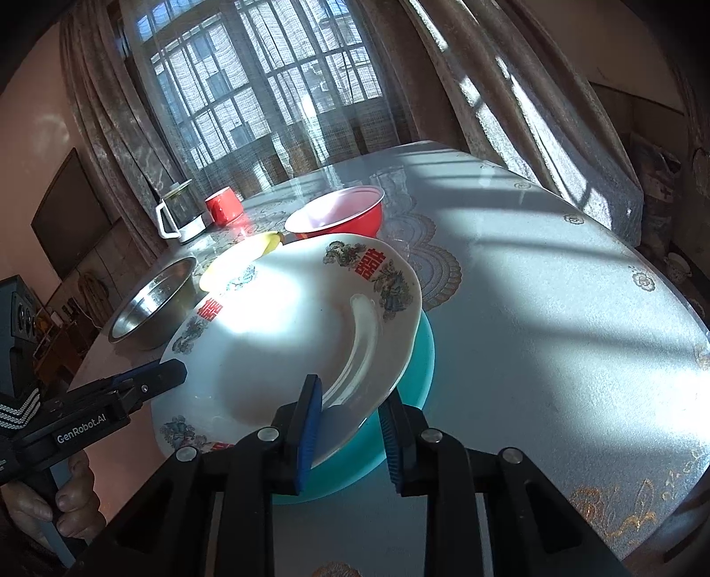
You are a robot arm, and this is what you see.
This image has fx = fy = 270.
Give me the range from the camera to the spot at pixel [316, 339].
around 184 mm

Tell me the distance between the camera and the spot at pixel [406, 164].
around 539 mm

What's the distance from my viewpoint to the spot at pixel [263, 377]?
around 177 mm

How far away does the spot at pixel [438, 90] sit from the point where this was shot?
around 689 mm

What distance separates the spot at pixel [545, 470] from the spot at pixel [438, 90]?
around 1061 mm

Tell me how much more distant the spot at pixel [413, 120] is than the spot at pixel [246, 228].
around 295 mm

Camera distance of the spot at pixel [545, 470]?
around 93 mm

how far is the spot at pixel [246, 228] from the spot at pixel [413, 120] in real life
around 778 mm

